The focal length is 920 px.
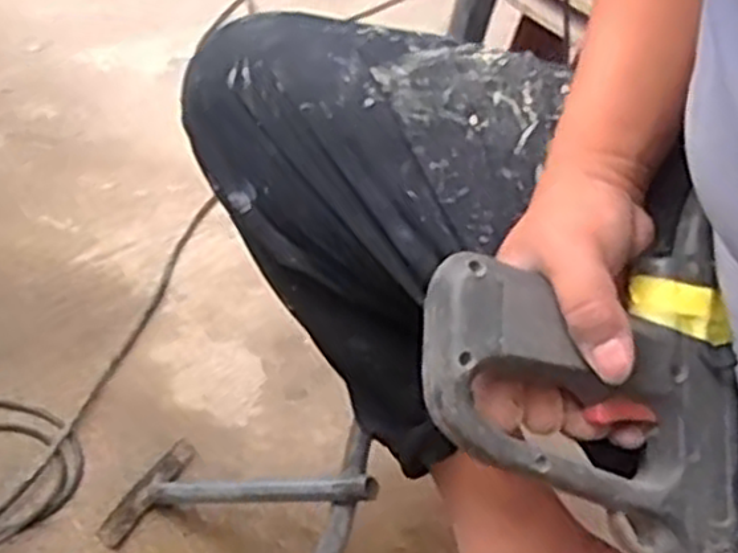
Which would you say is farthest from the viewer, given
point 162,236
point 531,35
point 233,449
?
point 162,236

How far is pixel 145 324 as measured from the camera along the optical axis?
123.1 cm

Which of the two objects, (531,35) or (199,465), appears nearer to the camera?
(199,465)

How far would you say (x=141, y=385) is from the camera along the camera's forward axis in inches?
44.38

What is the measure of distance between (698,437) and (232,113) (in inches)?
13.19

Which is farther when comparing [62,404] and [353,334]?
[62,404]

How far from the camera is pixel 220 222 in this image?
1.409 metres

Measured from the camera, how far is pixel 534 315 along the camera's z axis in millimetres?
428

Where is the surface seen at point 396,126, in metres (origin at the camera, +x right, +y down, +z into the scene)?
(0.017, -0.091, 0.556)

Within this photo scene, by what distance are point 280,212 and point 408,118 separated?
0.100m

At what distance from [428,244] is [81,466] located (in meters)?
0.642

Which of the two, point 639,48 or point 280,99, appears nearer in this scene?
point 639,48

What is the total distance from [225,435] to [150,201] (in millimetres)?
558

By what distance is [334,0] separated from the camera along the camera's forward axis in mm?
2318

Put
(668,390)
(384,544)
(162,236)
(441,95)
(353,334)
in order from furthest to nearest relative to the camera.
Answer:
1. (162,236)
2. (384,544)
3. (353,334)
4. (441,95)
5. (668,390)

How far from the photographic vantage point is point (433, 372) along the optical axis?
41.9 centimetres

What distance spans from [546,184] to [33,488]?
0.742m

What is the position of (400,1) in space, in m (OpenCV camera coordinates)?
(0.076, -0.661, 2.219)

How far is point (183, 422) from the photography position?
1072mm

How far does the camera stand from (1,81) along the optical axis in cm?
189.6

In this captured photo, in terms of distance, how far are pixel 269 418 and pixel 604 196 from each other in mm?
702

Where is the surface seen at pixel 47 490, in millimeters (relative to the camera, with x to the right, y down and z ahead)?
(-350, 233, 993)

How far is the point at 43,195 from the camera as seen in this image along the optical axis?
59.98 inches
